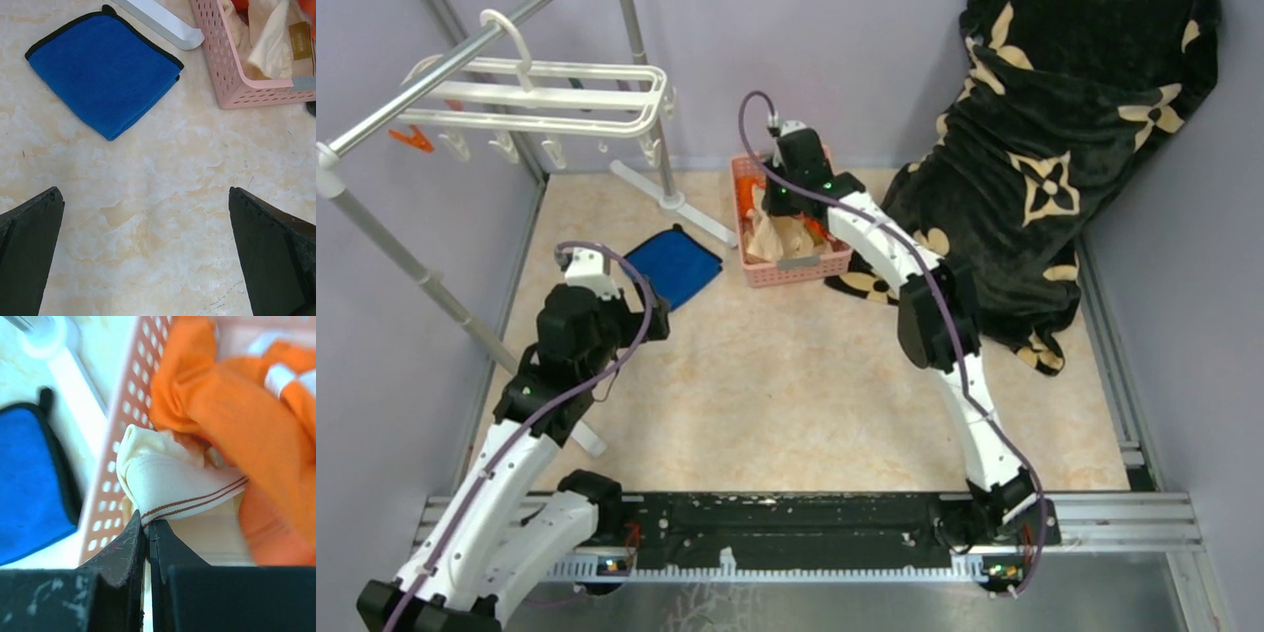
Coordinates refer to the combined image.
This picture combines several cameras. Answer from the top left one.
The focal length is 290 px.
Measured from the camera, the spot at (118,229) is 0.335 meters away.
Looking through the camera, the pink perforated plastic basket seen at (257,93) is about 0.358 meters away.
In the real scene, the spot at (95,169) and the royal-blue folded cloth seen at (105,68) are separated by 0.136 meters, point to point.
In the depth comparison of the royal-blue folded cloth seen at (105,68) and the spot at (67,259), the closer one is the spot at (67,259).
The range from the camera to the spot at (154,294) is 0.322 meters.
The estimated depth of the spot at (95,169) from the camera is 0.349 meters.
